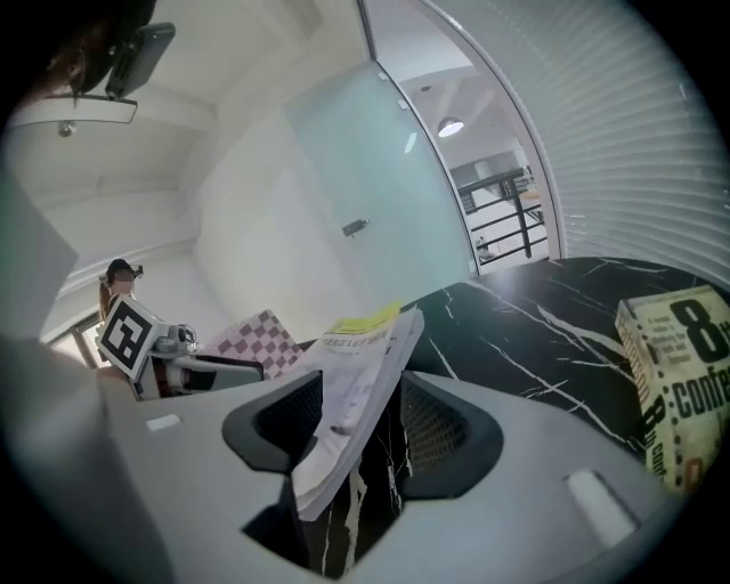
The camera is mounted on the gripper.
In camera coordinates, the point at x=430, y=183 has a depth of 117 centimetres.
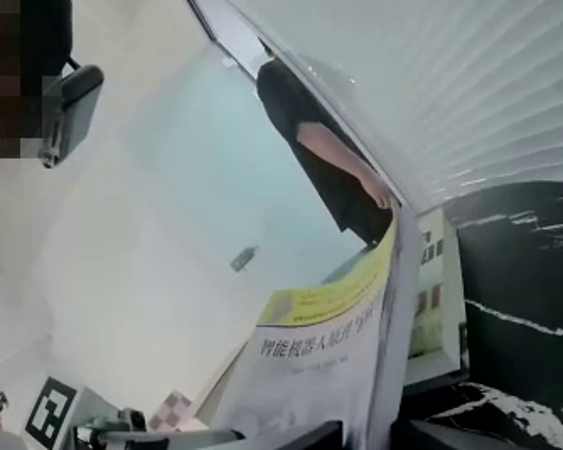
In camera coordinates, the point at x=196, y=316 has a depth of 184 centimetres.
